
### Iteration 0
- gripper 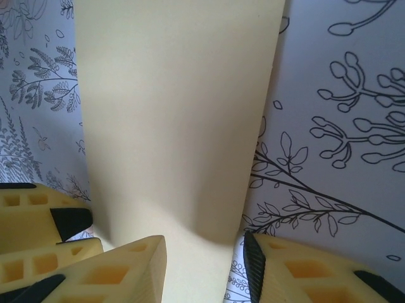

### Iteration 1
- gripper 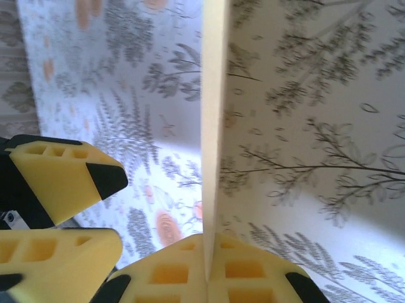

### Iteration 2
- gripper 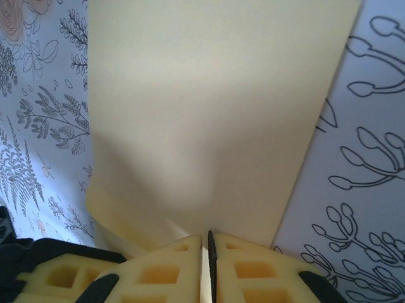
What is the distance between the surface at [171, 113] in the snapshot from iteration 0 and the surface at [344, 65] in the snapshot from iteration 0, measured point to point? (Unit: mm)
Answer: 60
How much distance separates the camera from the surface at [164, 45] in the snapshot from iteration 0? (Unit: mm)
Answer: 90
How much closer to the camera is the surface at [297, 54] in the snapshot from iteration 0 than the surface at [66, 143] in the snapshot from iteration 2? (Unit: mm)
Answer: 76
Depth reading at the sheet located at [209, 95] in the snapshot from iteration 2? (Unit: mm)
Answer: 78
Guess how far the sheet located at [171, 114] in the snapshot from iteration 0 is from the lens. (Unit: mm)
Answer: 97
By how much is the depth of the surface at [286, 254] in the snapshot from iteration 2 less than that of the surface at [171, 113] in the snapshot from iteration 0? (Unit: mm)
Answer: 20
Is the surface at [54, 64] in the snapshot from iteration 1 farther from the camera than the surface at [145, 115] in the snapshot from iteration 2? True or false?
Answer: True
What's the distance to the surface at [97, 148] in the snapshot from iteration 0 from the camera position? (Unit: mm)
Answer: 132
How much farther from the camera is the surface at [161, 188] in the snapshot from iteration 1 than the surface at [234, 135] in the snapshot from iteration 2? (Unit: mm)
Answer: 132
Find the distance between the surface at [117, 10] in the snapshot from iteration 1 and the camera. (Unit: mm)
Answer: 208
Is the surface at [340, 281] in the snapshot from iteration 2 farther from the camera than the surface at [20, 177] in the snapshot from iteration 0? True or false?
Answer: False
